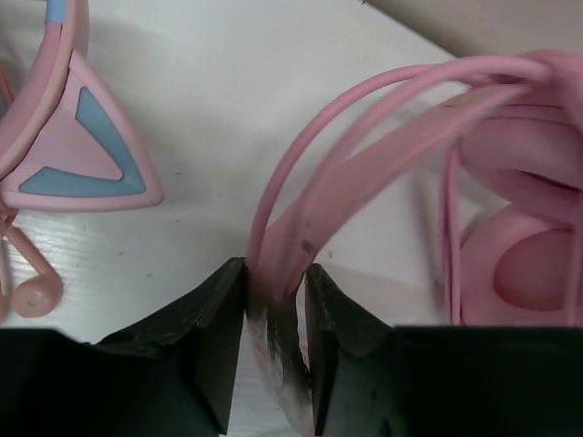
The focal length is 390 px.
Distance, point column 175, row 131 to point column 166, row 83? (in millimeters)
approximately 23 mm
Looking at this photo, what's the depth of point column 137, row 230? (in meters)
approximately 0.176 m
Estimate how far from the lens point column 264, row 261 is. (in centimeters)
approximately 14.8 cm
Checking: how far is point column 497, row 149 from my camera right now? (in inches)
approximately 7.0 in
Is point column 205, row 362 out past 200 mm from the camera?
no
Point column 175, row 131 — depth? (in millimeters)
approximately 183 mm
